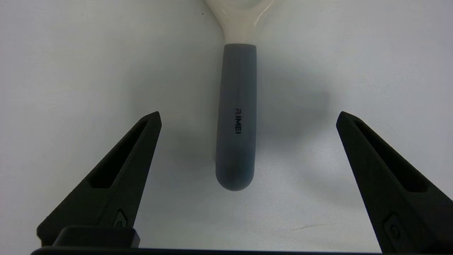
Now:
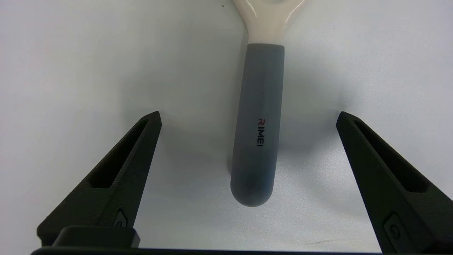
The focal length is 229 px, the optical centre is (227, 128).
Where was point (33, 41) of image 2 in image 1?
[39, 52]
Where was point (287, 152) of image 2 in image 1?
[271, 145]
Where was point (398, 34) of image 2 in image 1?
[365, 35]
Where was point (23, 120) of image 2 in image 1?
[29, 122]
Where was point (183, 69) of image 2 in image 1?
[173, 72]
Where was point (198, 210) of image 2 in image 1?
[190, 202]
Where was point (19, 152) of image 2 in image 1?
[25, 152]
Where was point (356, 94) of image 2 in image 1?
[331, 89]
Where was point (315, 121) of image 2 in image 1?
[295, 115]
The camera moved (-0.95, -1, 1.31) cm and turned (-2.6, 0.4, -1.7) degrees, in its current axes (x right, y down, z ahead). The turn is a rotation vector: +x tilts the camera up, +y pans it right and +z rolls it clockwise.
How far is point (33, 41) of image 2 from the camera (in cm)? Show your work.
Match in image 1: (39, 52)
Lens distortion: small
Without the rotation = (39, 52) rotated by (2.6, -0.4, 1.7) degrees = (36, 34)
Disparity in y = 34 − 41 = -7 px, too small to triangulate
Depth by eye ≈ 13.8 cm
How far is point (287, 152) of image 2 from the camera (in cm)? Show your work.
Match in image 1: (271, 145)
Lens distortion: small
Without the rotation = (271, 145) rotated by (2.6, -0.4, 1.7) degrees = (269, 136)
Disparity in x = 269 − 287 = -18 px
Pixels from centre = 269 − 227 = 42 px
Depth = (focal length × move right − pixels from centre × move ahead) / disparity = (229 × (-0.95) − 42 × 1.31) / (-18) = (-217.55 − 55.02) / (-18) = -272.57 / (-18) = 15.1 cm
